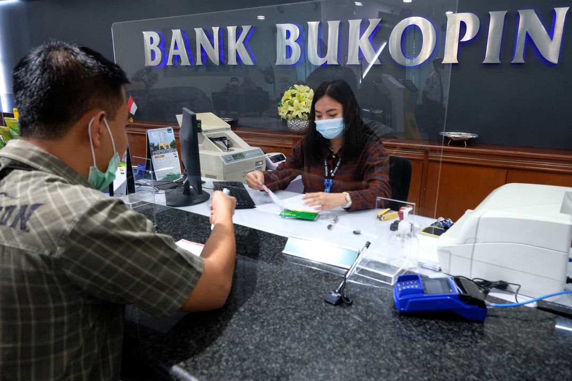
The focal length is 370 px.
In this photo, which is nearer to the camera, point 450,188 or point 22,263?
point 22,263

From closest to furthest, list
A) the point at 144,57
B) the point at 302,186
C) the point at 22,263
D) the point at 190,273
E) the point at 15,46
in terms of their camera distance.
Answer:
the point at 22,263 → the point at 190,273 → the point at 302,186 → the point at 144,57 → the point at 15,46

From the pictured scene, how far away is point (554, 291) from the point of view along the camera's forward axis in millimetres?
1023

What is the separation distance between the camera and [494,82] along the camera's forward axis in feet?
9.89

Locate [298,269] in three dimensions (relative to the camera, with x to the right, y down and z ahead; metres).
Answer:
(0.04, 0.25, 1.16)

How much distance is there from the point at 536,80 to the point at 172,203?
114 inches

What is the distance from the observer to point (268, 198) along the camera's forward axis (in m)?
1.93

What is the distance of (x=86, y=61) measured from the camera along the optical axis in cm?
85

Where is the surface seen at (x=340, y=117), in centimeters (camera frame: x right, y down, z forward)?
(27, -35, 179)

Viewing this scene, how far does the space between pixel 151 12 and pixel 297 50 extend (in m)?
3.21

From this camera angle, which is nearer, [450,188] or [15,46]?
[450,188]

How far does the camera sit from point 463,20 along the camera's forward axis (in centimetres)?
297

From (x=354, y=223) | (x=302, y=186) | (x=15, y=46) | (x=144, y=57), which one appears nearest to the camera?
(x=354, y=223)

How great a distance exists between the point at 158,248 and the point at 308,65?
54.0 inches

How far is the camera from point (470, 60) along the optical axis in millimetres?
3053

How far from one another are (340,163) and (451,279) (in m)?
1.02

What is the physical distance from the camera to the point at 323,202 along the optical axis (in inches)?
66.9

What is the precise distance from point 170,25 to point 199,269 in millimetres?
2172

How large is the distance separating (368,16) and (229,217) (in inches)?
43.9

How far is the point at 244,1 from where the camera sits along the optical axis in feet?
12.5

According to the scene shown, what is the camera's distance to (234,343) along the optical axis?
0.83 meters

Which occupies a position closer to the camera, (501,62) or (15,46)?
(501,62)

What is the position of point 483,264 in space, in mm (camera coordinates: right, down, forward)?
(583, 218, 1088)
